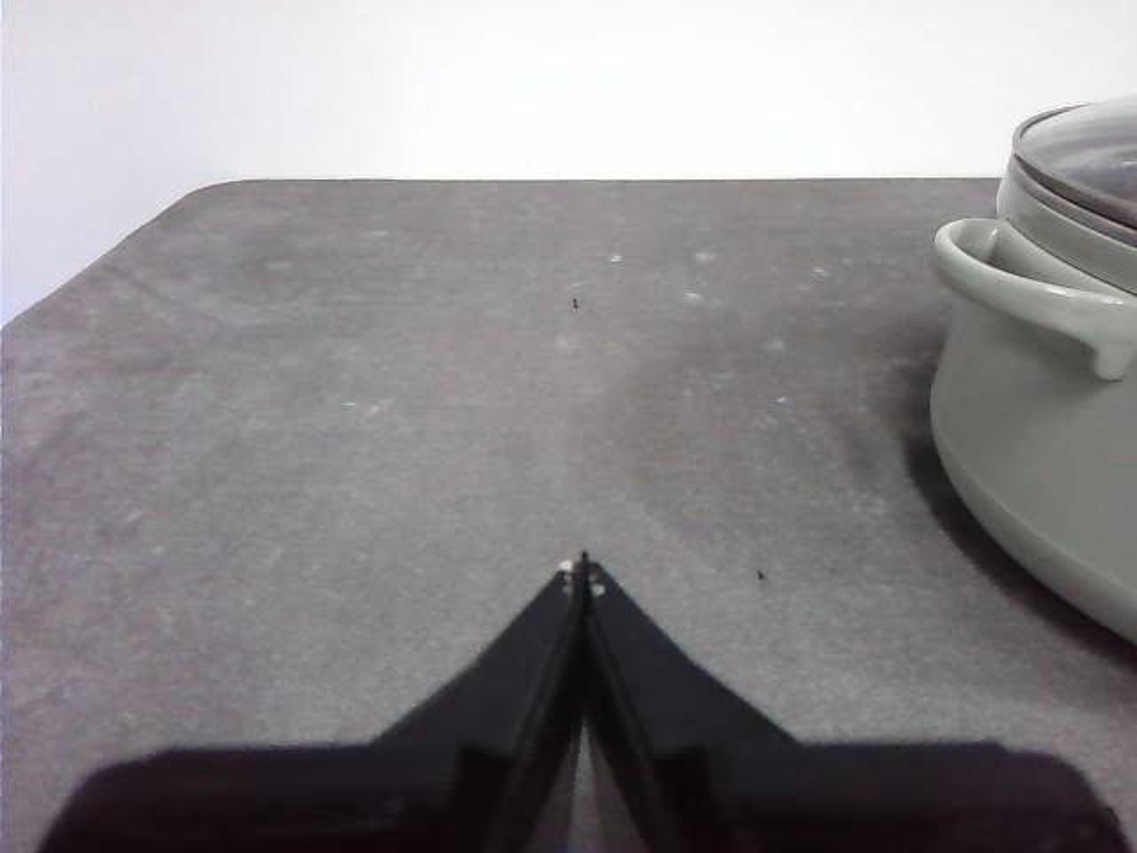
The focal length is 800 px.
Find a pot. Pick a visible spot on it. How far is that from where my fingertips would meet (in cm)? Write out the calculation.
Where the fingertips would meet: pixel (581, 590), depth ≈ 13.3 cm
Pot: pixel (1036, 377), depth ≈ 26.0 cm
Forward = object depth - fingertip depth = 26.0 - 13.3 = 12.7 cm
Right of the fingertips ≈ 14.6 cm
Down from the fingertips ≈ -4.3 cm
Straight-line distance = sqrt(forward^2 + right^2 + down^2) = sqrt(12.7^2 + 14.6^2 + (-4.3)^2) = 19.8 cm
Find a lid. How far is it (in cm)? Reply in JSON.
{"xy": [1075, 150], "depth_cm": 31.1}
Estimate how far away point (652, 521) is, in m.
0.33
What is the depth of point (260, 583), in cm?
30.4
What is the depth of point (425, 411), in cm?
40.9
